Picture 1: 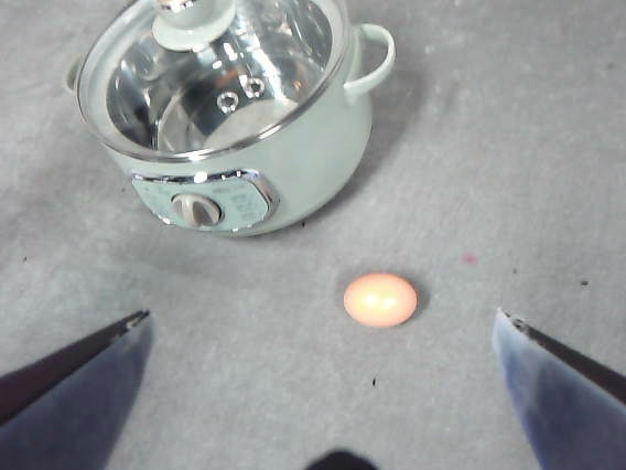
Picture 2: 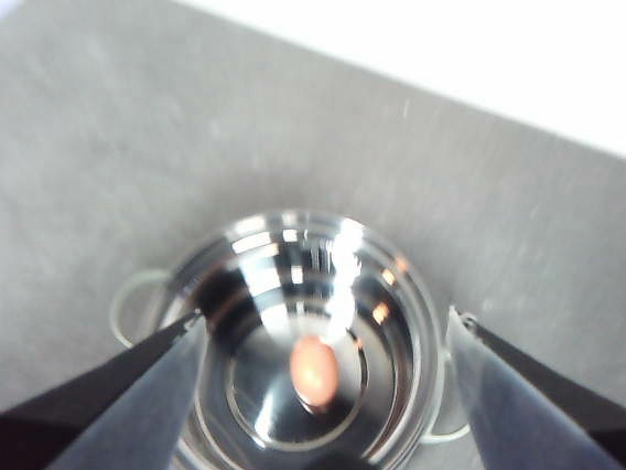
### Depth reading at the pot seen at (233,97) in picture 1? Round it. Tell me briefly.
Its depth is about 0.50 metres.

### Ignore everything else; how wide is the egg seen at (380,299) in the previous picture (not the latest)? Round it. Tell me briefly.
Looks like 0.06 metres.

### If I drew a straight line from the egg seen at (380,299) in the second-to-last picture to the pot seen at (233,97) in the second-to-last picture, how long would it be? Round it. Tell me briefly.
~0.26 metres

